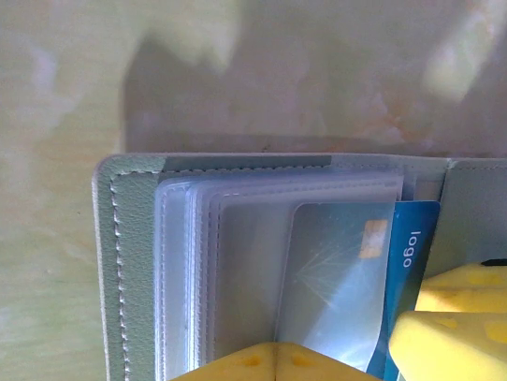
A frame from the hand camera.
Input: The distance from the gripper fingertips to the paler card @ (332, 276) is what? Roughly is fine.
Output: roughly 0.02 m
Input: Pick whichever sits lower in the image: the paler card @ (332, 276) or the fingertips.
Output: the fingertips
